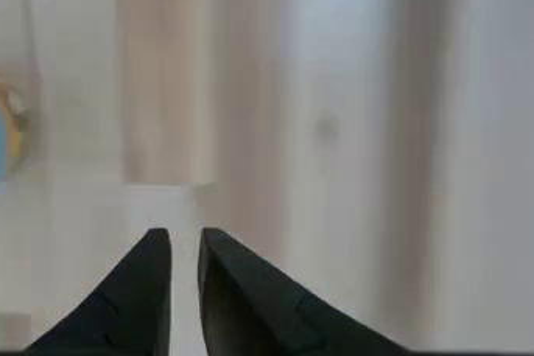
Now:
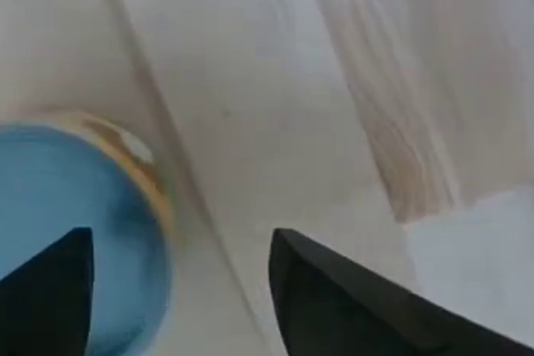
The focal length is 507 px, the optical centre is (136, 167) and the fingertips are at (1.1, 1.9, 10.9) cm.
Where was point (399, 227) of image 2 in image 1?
[126, 186]
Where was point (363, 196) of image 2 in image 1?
[111, 166]
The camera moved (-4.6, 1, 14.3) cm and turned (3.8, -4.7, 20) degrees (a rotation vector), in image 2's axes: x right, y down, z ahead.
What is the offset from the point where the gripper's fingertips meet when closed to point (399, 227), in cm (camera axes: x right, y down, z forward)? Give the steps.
Match in image 1: (126, 186)
Lens distortion: small
Corrected for the turn = (126, 186) rotated by (-3.8, 4.7, -20) degrees = (180, 214)
Disparity in x = 180 - 399 = -219 px
Pixels from centre = 180 - 136 = 44 px
Depth = (focal length * move right - pixels from centre * move ahead) / disparity = (507 * (-4.6) - 44 * 14.3) / (-219) = (-2332.2 - 629.2) / (-219) = -2961.4 / (-219) = 13.5 cm
Right of the camera = (x - centre x) * depth / focal length = (399 - 136) * 13.5 / 507 = 7.0 cm
Down from the camera = (y - centre y) * depth / focal length = (227 - 167) * 13.5 / 507 = 1.6 cm
Offset = (right, down, depth) - fingertips = (7.0, 1.6, 13.5) - (1.1, 1.9, 10.9) = (5.9, -0.3, 2.6) cm
Would the fingertips close on that exact spot? no
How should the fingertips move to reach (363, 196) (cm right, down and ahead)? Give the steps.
Match in image 1: (111, 166)
Lens distortion: small
Corrected for the turn = (111, 166) rotated by (-3.8, 4.7, -20) degrees = (159, 200)
Disparity in x = 159 - 363 = -204 px
Pixels from centre = 159 - 136 = 23 px
Depth = (focal length * move right - pixels from centre * move ahead) / disparity = (507 * (-4.6) - 23 * 14.3) / (-204) = (-2332.2 - 328.9) / (-204) = -2661.1 / (-204) = 13.0 cm
Right of the camera = (x - centre x) * depth / focal length = (363 - 136) * 13.0 / 507 = 5.8 cm
Down from the camera = (y - centre y) * depth / focal length = (196 - 167) * 13.0 / 507 = 0.7 cm
Offset = (right, down, depth) - fingertips = (5.8, 0.7, 13.0) - (1.1, 1.9, 10.9) = (4.7, -1.2, 2.1) cm
Would the fingertips close on that exact spot? no
